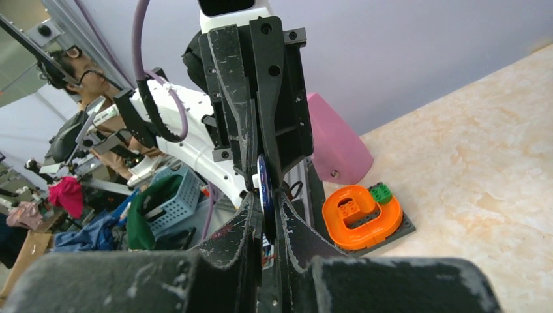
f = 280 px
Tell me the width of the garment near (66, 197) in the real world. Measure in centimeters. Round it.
Just about 29 cm.
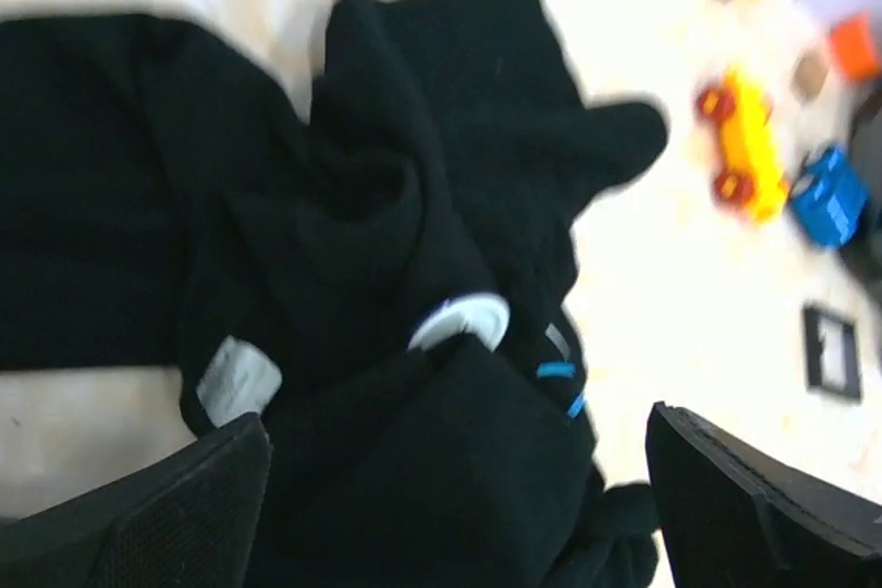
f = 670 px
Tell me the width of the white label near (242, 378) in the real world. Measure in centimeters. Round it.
Just about 3 cm.
